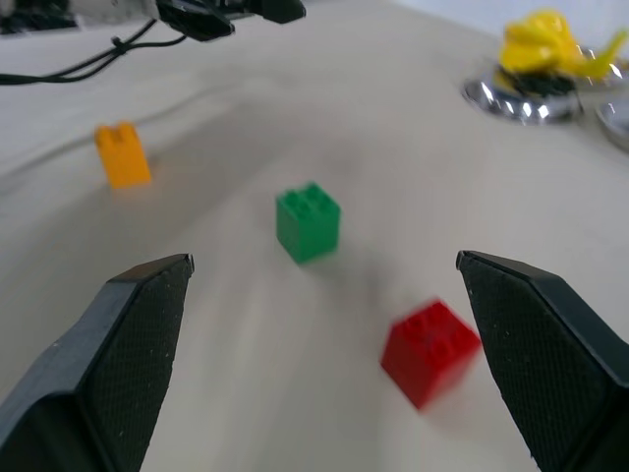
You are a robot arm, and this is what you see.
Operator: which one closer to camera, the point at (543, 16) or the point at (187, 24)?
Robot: point at (187, 24)
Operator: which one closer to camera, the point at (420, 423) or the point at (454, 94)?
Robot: point at (420, 423)
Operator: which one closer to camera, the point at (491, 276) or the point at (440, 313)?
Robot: point at (491, 276)
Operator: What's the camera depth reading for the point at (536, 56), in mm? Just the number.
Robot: 464
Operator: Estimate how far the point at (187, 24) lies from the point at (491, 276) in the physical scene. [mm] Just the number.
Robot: 315
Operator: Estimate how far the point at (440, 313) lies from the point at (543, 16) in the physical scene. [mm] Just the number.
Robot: 484
